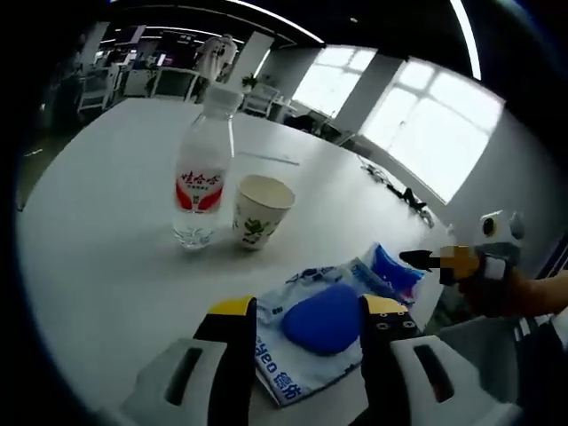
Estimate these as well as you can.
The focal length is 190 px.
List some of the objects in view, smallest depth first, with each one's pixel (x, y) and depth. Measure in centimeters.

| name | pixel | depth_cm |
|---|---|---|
| white blue plastic package | [290, 373] | 12.8 |
| clear plastic water bottle | [207, 152] | 13.3 |
| paper cup | [262, 201] | 22.4 |
| green potted plant | [248, 82] | 264.3 |
| white chair | [259, 101] | 264.8 |

